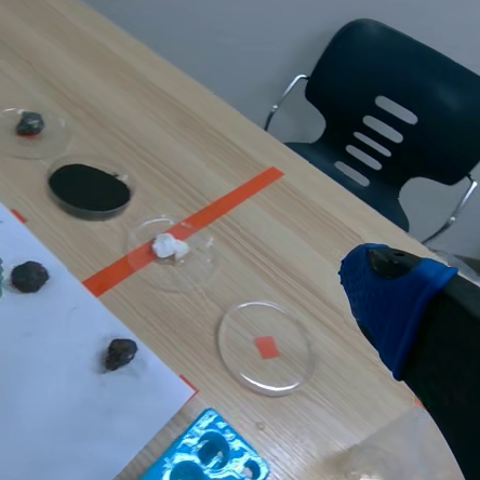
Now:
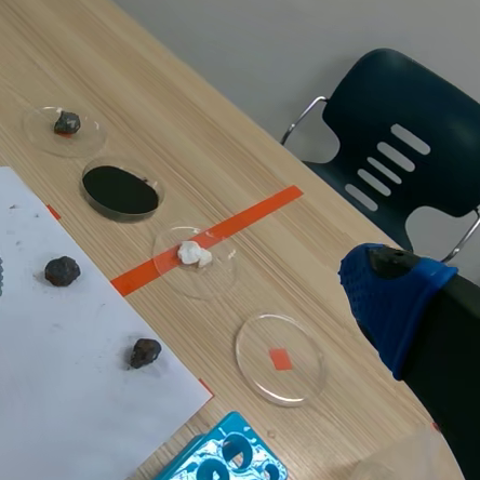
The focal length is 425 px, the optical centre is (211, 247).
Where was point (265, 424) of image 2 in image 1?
[253, 416]
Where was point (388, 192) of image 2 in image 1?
[379, 166]
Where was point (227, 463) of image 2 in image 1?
[205, 462]
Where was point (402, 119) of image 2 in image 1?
[386, 90]
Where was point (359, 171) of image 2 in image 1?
[347, 147]
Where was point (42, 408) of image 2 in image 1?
[14, 420]
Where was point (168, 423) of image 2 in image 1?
[148, 424]
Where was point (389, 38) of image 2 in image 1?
[366, 8]
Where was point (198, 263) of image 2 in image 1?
[174, 255]
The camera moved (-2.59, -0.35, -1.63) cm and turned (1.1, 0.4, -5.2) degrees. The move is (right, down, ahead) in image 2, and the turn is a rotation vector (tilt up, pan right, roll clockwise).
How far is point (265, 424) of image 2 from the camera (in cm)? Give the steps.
In image 1: (253, 416)
Lens distortion: small
Corrected for the turn = (253, 416) rotated by (-1.1, -0.4, 5.2) degrees = (234, 428)
Shift in x = 234 - 265 = -31 px
Pixels from centre = 234 - 211 = 23 px
Depth = (focal length · move right - pixels from centre · move ahead) / shift = (425 · (-2.59) - 23 · (-1.63)) / (-31) = (-1100.75 - (-37.49)) / (-31) = -1063.26 / (-31) = 34.3 cm
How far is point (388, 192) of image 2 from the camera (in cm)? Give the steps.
In image 1: (379, 166)
Lens distortion: small
Corrected for the turn = (379, 166) rotated by (-1.1, -0.4, 5.2) degrees = (381, 190)
Shift in x = 381 - 388 = -7 px, too small to triangulate
Depth ≈ 117.1 cm
